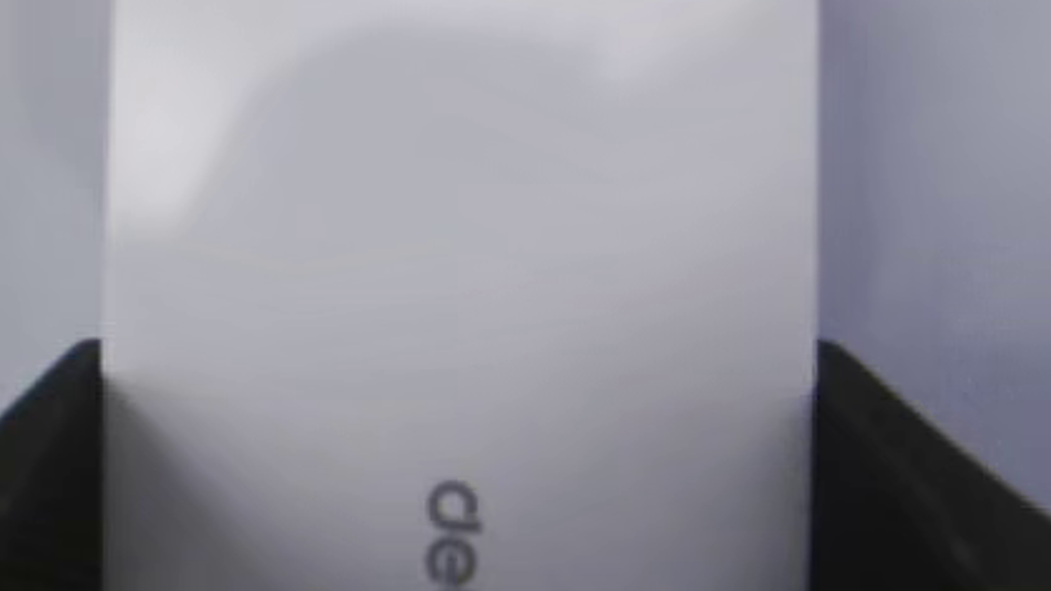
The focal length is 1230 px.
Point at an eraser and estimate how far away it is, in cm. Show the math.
Pixel: (461, 225)
Edge pixels: (104, 310), (816, 323)
Size in the image = √((816 − 104)² + (323 − 310)²) = 712 px
Real size ≈ 6.0 cm
Distance = focal length × real size / size in the image = 1230 × 6.0 / 712 = 10.4 cm
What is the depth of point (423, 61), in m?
0.10
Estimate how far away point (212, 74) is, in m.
0.10
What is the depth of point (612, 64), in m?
0.10
